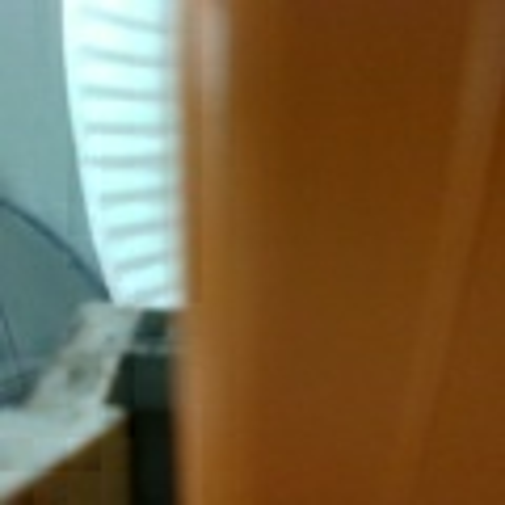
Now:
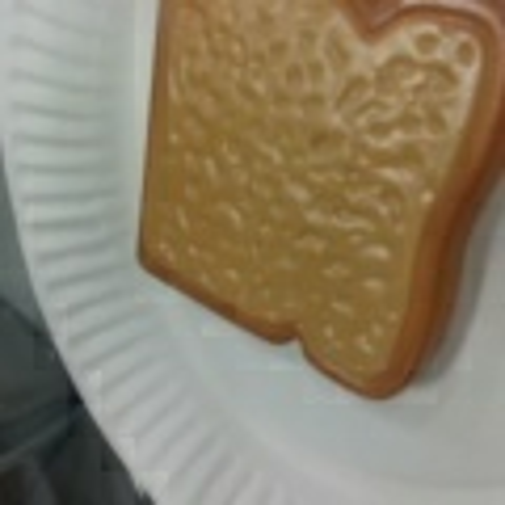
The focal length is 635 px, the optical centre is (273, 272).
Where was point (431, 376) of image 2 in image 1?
out of view
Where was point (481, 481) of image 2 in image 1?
out of view
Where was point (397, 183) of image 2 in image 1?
out of view
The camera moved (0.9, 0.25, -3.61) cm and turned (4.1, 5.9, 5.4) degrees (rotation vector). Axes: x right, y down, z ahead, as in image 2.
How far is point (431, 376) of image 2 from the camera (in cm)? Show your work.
Match in image 1: out of view, so can't triangulate
Depth ≈ 14.6 cm
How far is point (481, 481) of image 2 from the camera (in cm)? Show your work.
Match in image 1: out of view, so can't triangulate
Depth ≈ 14.6 cm
